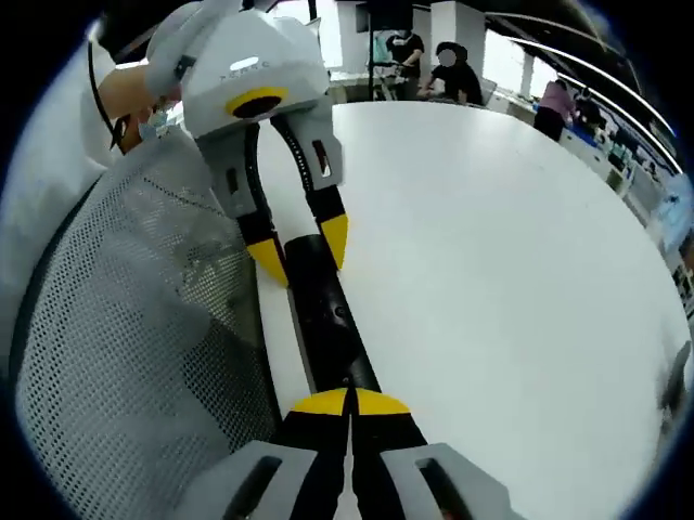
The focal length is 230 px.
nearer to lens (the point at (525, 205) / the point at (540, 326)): the point at (540, 326)
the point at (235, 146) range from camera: 121 millimetres
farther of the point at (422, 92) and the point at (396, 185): the point at (422, 92)
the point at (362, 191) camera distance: 264 millimetres
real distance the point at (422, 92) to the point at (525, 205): 2102 millimetres
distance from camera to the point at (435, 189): 263 millimetres
